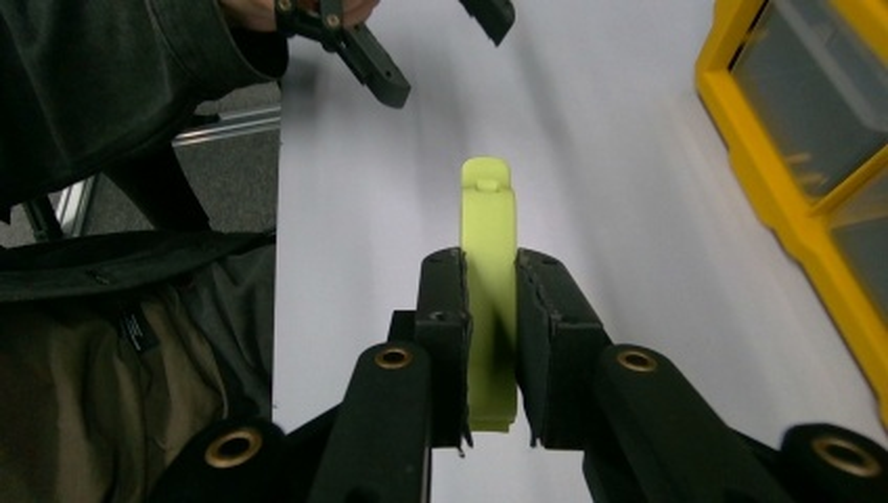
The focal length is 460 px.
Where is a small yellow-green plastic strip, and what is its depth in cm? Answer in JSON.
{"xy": [489, 229], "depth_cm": 9.1}
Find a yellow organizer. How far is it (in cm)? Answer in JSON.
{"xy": [794, 55], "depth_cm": 24.8}
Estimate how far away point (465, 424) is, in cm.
7.9
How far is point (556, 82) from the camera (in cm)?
36.6
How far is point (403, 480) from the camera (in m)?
0.046
